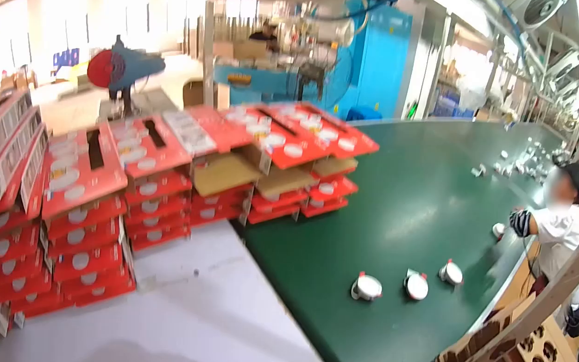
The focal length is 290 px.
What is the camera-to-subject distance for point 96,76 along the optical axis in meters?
1.216

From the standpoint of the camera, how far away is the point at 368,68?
3398 millimetres

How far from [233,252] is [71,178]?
0.508m

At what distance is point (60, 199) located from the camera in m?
0.397

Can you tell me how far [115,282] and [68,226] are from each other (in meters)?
0.190

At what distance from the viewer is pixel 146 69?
4.458 feet

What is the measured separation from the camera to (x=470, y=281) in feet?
2.682

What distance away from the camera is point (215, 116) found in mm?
903

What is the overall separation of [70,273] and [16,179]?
281mm

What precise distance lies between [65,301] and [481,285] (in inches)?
52.09

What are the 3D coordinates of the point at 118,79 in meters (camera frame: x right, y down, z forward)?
(-0.910, -0.598, 1.293)

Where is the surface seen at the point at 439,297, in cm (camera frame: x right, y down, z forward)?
(48.5, 34.4, 75.3)

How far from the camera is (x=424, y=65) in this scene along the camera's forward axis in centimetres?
395.5

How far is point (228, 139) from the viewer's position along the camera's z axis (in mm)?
763

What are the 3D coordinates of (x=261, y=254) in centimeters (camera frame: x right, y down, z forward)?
(-8.2, 21.9, 83.2)

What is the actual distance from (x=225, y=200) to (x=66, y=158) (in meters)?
0.503

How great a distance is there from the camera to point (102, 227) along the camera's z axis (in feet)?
1.680
